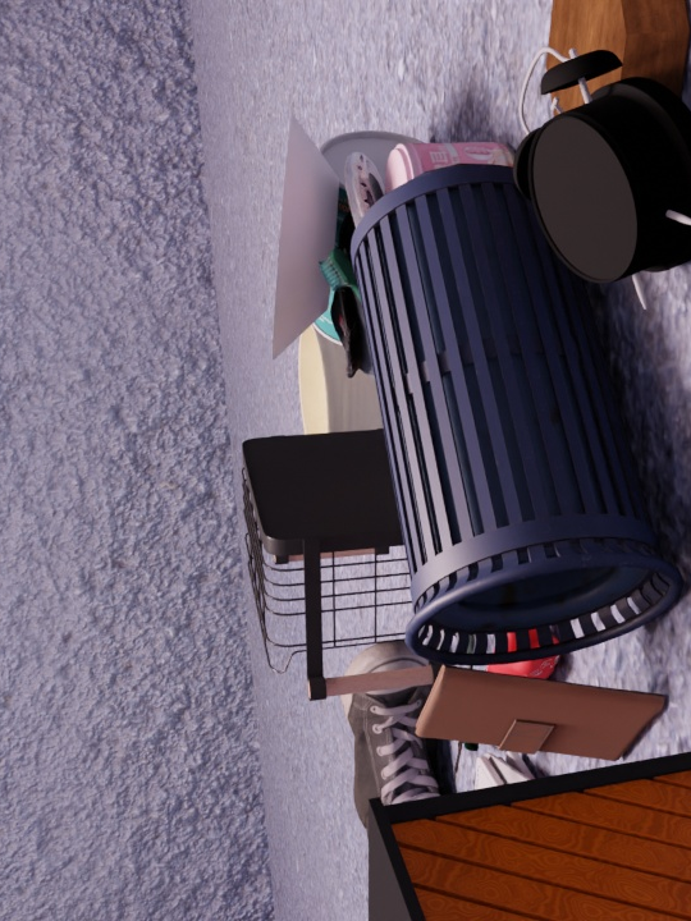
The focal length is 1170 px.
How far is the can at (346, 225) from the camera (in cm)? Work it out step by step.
Edges: (396, 133), (319, 332)
Actual size ~ 17.2 cm
Size in pixels = sqrt((396 - 319)**2 + (332 - 133)**2) = 213 px
Distance = focal length * actual size / size in pixels = 1170 * 17.2 / 213 = 94.5 cm
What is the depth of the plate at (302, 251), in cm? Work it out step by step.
Edges: (296, 119), (277, 355)
Actual size ~ 17.0 cm
Size in pixels = sqrt((296 - 277)**2 + (355 - 119)**2) = 237 px
Distance = focal length * actual size / size in pixels = 1170 * 17.0 / 237 = 83.9 cm
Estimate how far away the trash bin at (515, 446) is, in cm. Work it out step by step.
Edges: (480, 165), (549, 655)
Actual size ~ 26.7 cm
Size in pixels = sqrt((549 - 480)**2 + (655 - 165)**2) = 495 px
Distance = focal length * actual size / size in pixels = 1170 * 26.7 / 495 = 63.1 cm
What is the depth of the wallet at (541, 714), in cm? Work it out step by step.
Edges: (426, 701), (646, 731)
Actual size ~ 12.2 cm
Size in pixels = sqrt((646 - 426)**2 + (731 - 701)**2) = 222 px
Distance = focal length * actual size / size in pixels = 1170 * 12.2 / 222 = 64.3 cm
